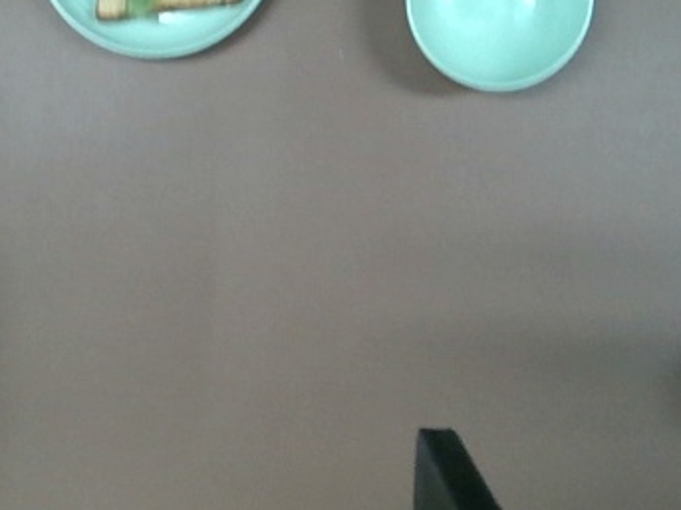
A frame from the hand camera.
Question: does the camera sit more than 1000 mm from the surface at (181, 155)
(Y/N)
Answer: N

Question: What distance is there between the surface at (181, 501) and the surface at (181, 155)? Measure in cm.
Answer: The direct distance between the surface at (181, 501) and the surface at (181, 155) works out to 28.9 cm.

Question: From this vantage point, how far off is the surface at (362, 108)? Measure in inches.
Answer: The camera sees the surface at (362, 108) at a depth of 24.4 in.

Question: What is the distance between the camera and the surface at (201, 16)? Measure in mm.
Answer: The surface at (201, 16) is at a depth of 591 mm.

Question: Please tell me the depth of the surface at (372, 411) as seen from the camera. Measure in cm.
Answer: The z-distance from the camera to the surface at (372, 411) is 65.5 cm.

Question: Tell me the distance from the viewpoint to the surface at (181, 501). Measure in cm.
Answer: In this image, the depth of the surface at (181, 501) is roughly 65.4 cm.

